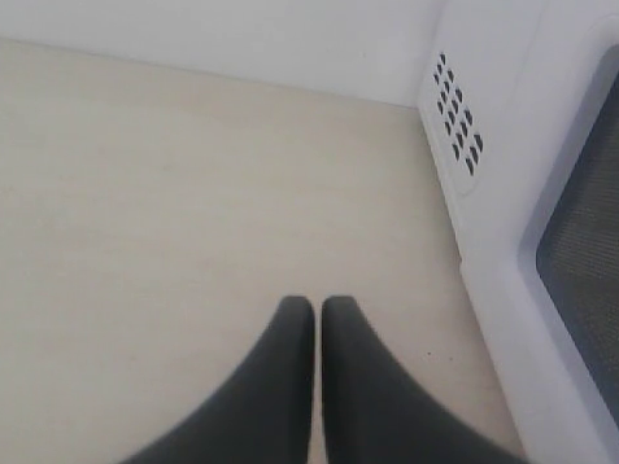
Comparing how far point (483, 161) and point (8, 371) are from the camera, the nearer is point (8, 371).
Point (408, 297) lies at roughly 43.0 cm from the camera.
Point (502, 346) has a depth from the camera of 38.1 cm.
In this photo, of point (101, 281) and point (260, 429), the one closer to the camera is point (260, 429).
